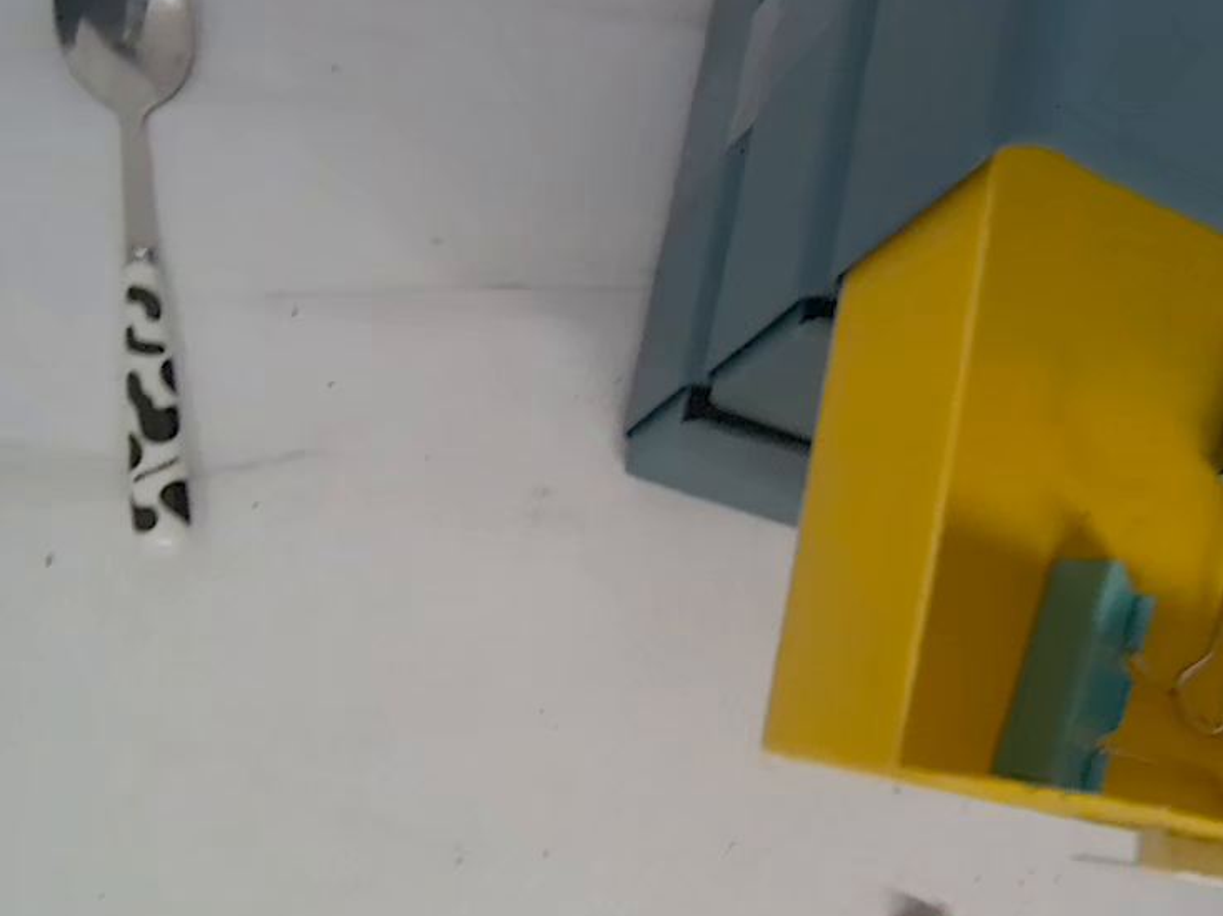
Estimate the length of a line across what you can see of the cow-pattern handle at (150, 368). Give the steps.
True size ≈ 8.1 cm
Edges: (142, 253), (163, 542)
Size in pixels = √((163 - 142)² + (542 - 253)²) = 290 px
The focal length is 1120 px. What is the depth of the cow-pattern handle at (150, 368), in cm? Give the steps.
Distance from the camera = focal length · true size / size in pixels = 1120 · 8.1 / 290 = 31.3 cm
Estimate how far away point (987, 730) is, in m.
0.261
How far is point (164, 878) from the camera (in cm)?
32.5
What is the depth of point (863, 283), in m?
0.239
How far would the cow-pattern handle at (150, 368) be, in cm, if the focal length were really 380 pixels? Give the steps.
Distance from the camera = focal length · true size / size in pixels = 380 · 8.1 / 290 = 10.6 cm
